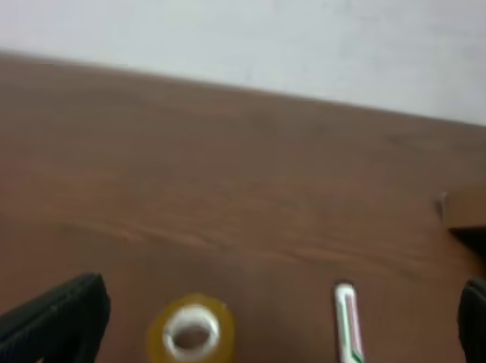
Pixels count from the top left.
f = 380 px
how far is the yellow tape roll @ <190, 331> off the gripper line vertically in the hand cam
142 mm down relative to the gripper axis.

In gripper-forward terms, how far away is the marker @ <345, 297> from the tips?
About 135 mm.

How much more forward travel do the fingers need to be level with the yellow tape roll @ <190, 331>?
107 mm ahead.

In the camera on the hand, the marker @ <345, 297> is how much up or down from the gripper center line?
That's 139 mm down, gripper frame.

